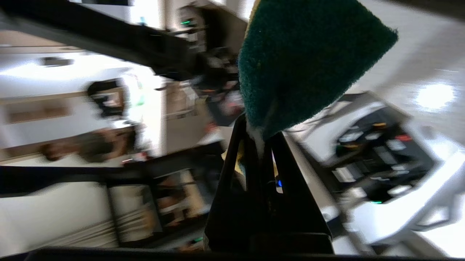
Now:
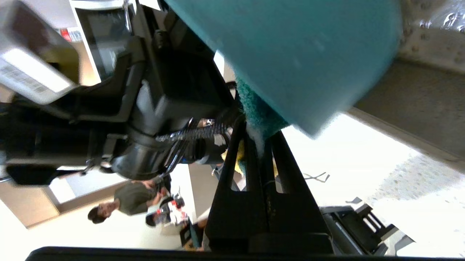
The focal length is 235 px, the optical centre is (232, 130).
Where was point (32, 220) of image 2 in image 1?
out of view
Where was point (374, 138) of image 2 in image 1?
[400, 16]
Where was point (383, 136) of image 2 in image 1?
[411, 11]
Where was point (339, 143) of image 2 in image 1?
hidden
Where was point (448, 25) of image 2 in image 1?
out of view
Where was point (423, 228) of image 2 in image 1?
[427, 101]
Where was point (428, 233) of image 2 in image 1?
[431, 104]
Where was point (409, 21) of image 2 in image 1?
out of view
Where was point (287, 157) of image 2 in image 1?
on the gripper
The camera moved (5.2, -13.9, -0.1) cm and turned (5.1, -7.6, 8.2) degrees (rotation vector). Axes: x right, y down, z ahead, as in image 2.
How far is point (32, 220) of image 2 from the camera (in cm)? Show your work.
Same point in image 1: out of view, so can't triangulate
Depth by eye ≈ 283.8 cm
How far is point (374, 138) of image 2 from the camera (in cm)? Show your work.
Same point in image 1: (400, 16)
Lens distortion: small
Without the rotation = (400, 16) rotated by (-5.1, 7.6, -8.2) degrees = (424, 4)
Disparity in y = 4 - 138 = -134 px
Pixels from centre = 4 - 130 = -126 px
Depth = (focal length * move down - pixels from centre * move ahead) / disparity = (235 * (-13.9) - (-126) * (-0.1)) / (-134) = (-3266.5 - 12.6) / (-134) = -3279.1 / (-134) = 24.5 cm
